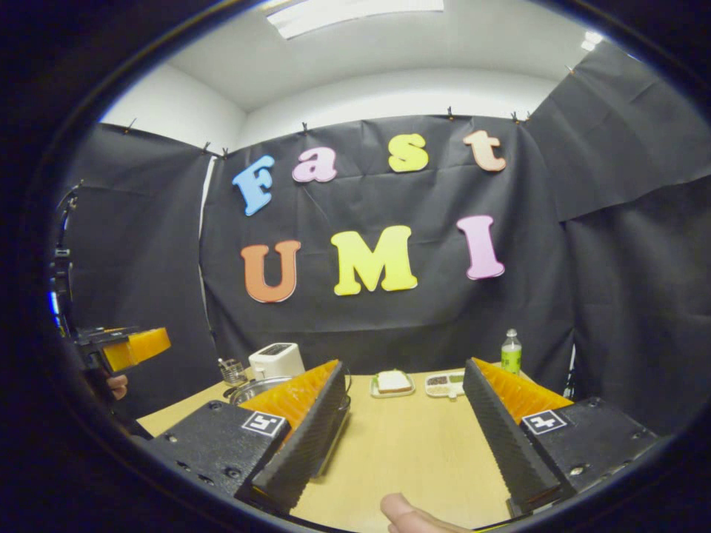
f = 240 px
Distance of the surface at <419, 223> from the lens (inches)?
about 40 inches
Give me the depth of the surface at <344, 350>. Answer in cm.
about 103 centimeters
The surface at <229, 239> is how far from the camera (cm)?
about 115 centimeters
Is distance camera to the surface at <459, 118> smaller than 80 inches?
yes
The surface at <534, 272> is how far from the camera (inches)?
about 33 inches
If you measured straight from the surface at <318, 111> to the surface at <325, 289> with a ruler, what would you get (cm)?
about 146 centimeters
